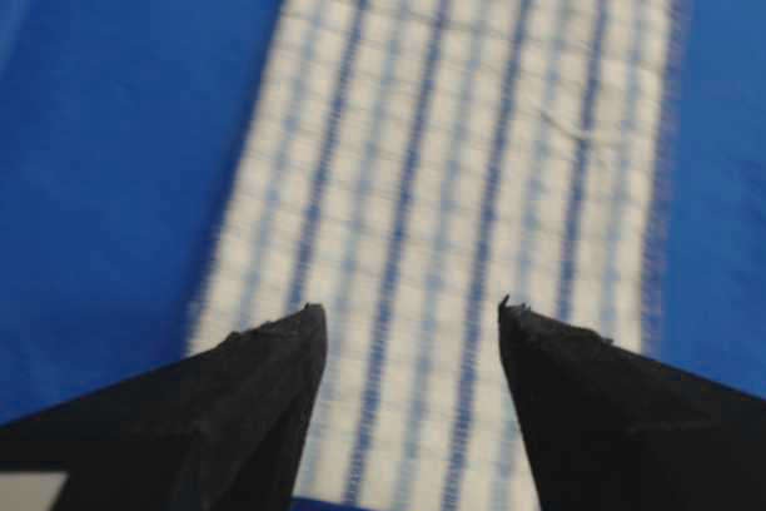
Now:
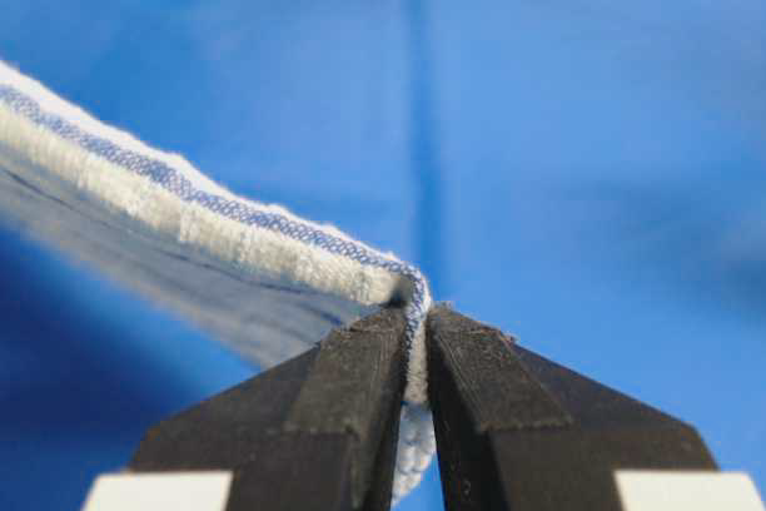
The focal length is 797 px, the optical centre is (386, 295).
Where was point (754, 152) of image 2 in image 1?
out of view
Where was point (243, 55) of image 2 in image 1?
out of view
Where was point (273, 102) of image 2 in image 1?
out of view
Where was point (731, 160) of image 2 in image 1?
out of view
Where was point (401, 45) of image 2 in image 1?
out of view
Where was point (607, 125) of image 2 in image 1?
out of view
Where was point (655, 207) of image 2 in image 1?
out of view
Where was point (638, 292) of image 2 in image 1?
out of view
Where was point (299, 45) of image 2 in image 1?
out of view
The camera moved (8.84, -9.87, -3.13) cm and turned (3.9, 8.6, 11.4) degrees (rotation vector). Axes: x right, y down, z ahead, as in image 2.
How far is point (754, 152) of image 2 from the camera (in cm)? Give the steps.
Match in image 1: out of view, so can't triangulate
Depth ≈ 40.5 cm
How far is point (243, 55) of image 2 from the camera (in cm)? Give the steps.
Match in image 1: out of view, so can't triangulate
Depth ≈ 38.5 cm
